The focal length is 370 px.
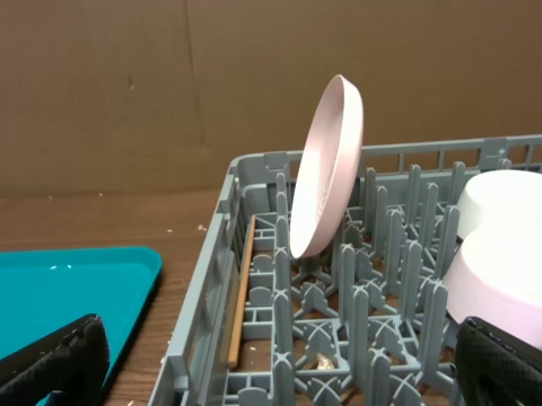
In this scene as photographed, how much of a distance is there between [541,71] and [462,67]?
115mm

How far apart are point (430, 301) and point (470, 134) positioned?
0.43m

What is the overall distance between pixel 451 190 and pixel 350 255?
275 millimetres

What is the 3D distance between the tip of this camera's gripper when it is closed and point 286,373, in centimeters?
11.4

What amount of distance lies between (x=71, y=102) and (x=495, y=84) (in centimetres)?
66.2

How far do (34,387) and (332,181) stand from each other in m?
0.23

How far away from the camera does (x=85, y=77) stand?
1.896ft

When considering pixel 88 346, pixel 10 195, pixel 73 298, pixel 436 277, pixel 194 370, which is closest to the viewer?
pixel 88 346

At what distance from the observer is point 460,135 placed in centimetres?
57.3

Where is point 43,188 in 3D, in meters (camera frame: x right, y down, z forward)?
(-0.418, -0.026, 0.680)

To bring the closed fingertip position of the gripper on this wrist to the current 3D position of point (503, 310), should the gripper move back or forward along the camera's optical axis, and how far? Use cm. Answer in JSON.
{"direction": "forward", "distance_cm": 13.7}

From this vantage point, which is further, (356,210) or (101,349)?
(356,210)

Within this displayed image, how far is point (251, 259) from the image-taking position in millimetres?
415

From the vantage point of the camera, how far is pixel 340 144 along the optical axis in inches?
11.04

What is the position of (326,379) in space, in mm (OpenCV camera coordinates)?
(42, 131, 270)

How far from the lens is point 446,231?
1.107 feet

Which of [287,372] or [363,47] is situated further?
[363,47]

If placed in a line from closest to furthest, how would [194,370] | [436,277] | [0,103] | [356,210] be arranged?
[194,370] → [436,277] → [356,210] → [0,103]

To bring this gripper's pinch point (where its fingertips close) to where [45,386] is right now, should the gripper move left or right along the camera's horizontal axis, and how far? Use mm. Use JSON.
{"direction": "left", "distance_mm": 47}

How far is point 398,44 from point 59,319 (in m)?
0.55

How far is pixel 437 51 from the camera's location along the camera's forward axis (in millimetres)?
522

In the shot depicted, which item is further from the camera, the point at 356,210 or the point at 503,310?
the point at 356,210

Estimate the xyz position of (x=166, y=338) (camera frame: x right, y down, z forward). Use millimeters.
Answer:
(-96, 126, 342)

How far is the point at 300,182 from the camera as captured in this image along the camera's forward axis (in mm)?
438

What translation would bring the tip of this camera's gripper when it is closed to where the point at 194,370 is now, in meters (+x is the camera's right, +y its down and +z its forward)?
(-0.046, 0.063, 0.120)

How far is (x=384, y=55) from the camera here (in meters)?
0.53

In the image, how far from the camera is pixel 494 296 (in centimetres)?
23.7
